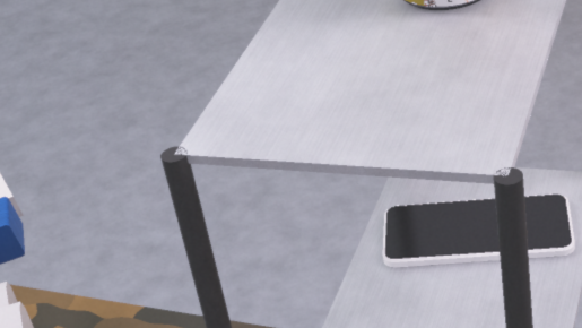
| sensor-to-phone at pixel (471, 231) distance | 97.6 cm |
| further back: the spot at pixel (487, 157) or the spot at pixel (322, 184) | The spot at pixel (322, 184) |
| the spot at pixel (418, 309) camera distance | 92.4 cm |
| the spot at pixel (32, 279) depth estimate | 287.1 cm |
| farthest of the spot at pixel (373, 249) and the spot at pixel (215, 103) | The spot at pixel (373, 249) |
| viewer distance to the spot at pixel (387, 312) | 92.7 cm |
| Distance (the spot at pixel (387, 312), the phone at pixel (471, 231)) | 10.4 cm |
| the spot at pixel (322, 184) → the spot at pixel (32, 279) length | 71.2 cm |
